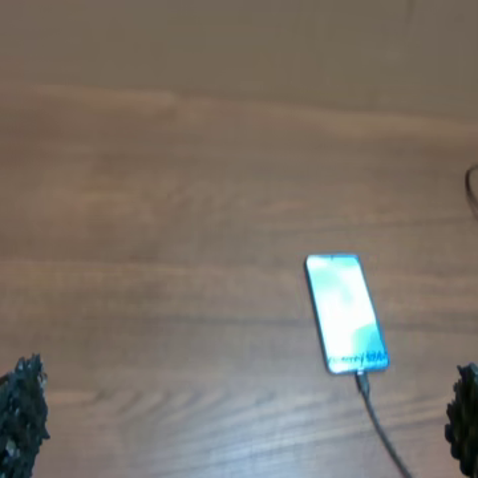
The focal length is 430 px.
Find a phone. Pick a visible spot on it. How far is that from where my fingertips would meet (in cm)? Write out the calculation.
Where the fingertips would meet: at (249, 392), depth ≈ 9.5 cm
Phone: at (351, 332), depth ≈ 52.0 cm
Forward = object depth - fingertip depth = 52.0 - 9.5 = 42.5 cm
Right of the fingertips ≈ 11.9 cm
Down from the fingertips ≈ 7.8 cm
Total distance = √(forward² + right² + down²) = √(42.5² + 11.9² + 7.8²) = 44.8 cm
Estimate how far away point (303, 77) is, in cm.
76.6
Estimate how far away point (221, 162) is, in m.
0.680
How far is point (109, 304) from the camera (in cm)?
50.8
